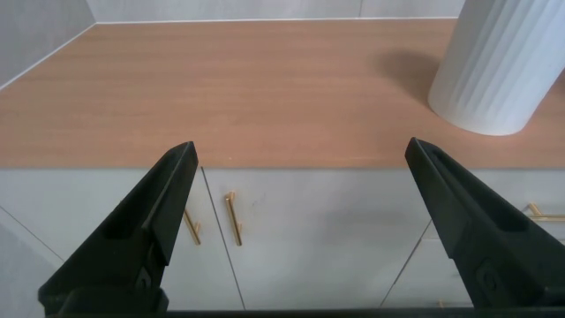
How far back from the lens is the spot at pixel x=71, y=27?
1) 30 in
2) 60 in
1
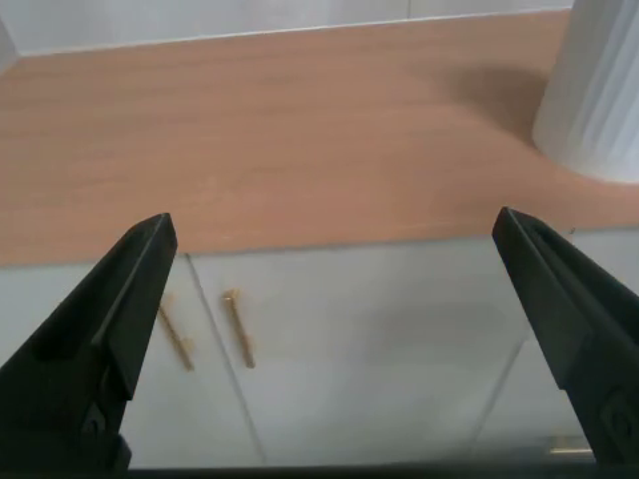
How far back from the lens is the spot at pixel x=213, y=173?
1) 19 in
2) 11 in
1
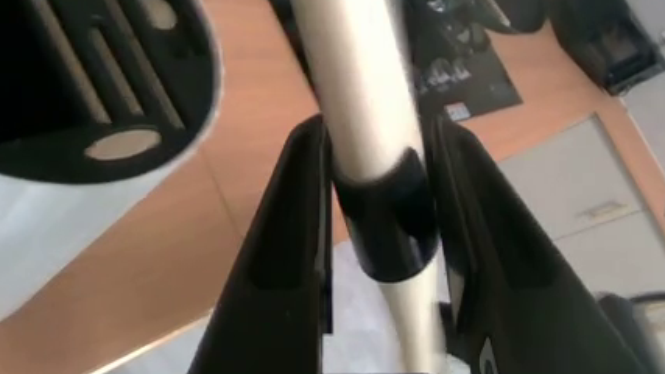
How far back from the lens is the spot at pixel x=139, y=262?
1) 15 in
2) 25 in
1
